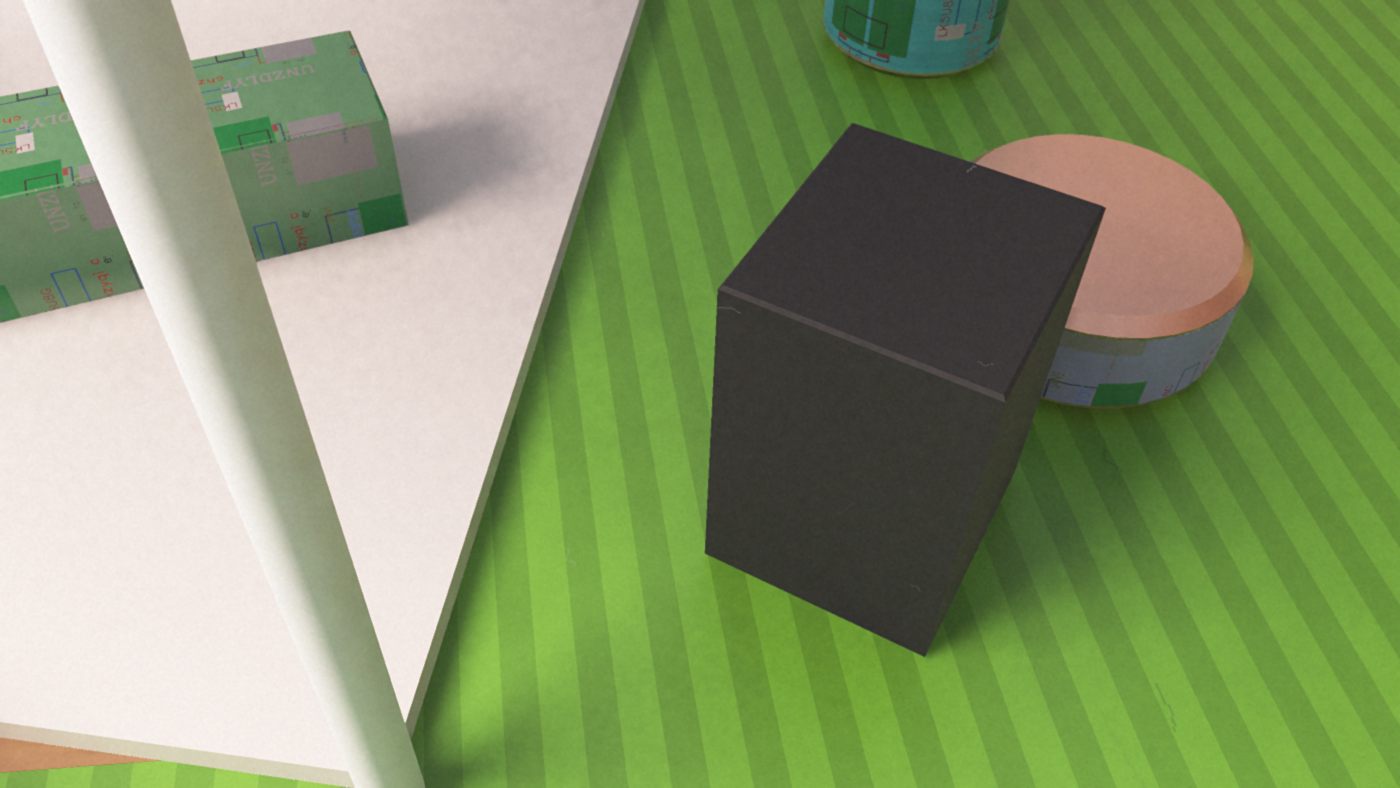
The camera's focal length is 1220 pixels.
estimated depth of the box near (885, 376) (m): 0.227
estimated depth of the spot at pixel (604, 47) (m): 0.435
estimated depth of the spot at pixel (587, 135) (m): 0.400
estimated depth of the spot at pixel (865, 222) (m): 0.247
